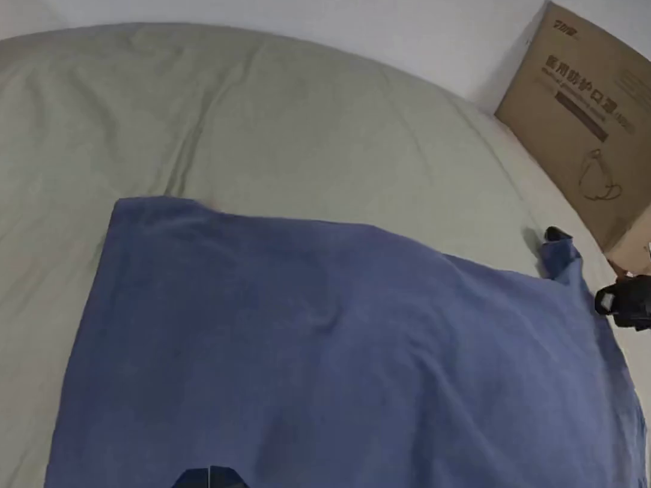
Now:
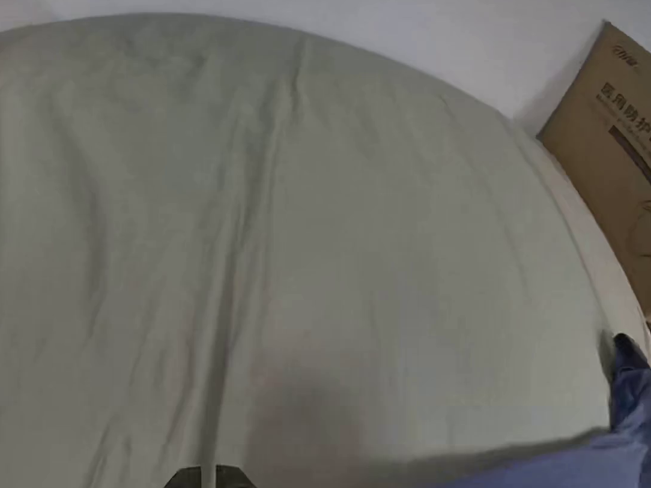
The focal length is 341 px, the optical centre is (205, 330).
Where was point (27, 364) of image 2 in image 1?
[59, 183]
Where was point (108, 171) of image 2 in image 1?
[113, 106]
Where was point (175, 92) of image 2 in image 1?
[159, 68]
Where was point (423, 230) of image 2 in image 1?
[333, 134]
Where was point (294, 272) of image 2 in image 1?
[229, 144]
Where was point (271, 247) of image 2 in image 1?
[215, 135]
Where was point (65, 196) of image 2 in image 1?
[85, 117]
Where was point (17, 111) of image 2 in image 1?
[46, 81]
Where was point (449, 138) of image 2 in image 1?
[378, 95]
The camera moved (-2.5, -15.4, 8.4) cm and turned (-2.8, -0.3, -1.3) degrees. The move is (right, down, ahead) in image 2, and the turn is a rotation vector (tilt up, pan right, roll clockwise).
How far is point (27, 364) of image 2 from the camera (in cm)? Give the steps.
Same point in image 1: (59, 183)
Lens distortion: too large to triangulate
Estimated depth ≈ 16.0 cm
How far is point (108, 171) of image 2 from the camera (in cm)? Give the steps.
Same point in image 1: (113, 106)
Lens distortion: too large to triangulate
Estimated depth ≈ 22.6 cm
